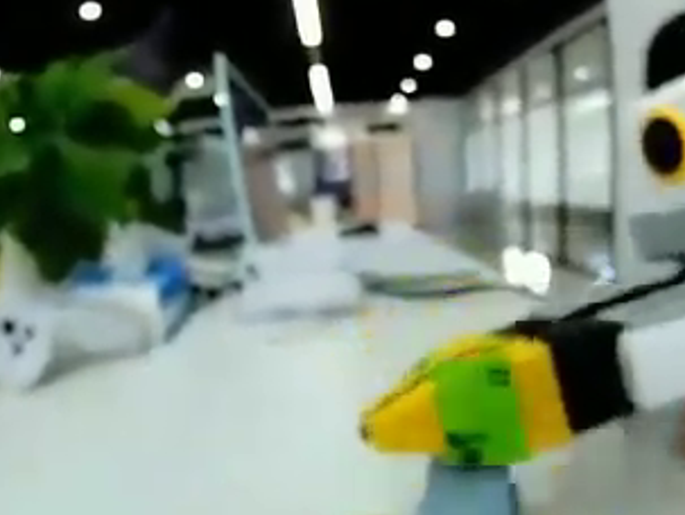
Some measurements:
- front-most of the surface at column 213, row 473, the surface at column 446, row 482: surface at column 446, row 482
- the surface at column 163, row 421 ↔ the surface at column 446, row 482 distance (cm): 18.9
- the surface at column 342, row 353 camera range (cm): 32.1
